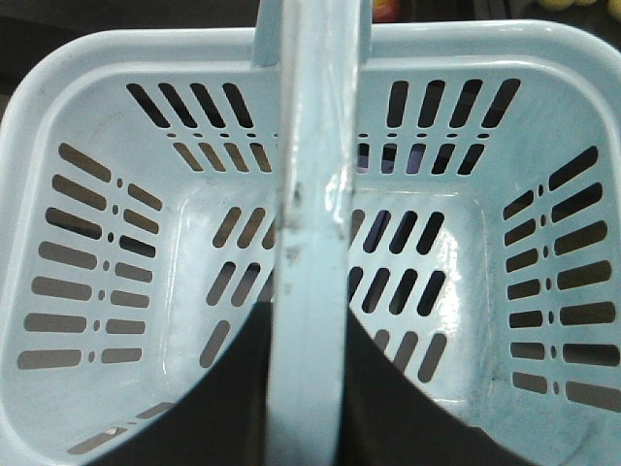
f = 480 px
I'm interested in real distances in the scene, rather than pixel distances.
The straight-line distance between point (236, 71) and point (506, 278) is 20.2 cm.
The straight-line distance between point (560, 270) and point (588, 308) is 2.3 cm.
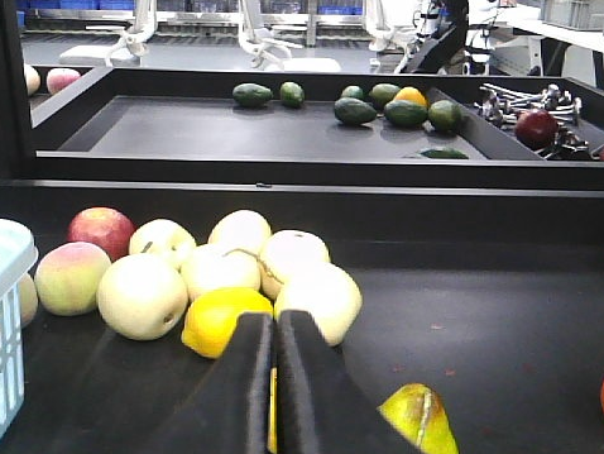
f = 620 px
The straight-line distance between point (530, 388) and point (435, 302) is 15.2 cm.
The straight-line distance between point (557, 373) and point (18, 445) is 46.5 cm.
